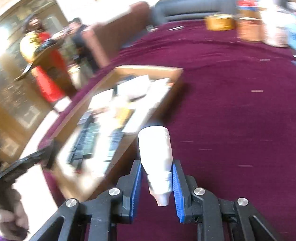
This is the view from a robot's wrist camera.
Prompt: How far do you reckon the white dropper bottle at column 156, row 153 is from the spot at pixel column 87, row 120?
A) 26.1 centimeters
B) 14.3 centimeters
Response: A

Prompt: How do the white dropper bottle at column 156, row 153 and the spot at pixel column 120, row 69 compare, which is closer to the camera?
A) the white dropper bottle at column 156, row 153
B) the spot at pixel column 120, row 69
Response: A

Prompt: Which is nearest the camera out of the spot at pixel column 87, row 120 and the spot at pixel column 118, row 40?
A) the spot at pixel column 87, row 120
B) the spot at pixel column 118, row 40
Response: A

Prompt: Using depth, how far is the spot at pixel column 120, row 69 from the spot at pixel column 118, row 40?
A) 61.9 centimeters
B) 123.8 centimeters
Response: B

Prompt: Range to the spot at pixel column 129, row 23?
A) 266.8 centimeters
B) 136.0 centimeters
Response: B

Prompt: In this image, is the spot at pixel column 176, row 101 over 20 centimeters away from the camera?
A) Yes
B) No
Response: A

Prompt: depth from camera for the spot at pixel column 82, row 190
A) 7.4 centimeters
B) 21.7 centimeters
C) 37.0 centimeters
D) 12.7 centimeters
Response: B

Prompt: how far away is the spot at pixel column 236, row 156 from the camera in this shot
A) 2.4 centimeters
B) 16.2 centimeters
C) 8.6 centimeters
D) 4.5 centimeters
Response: B

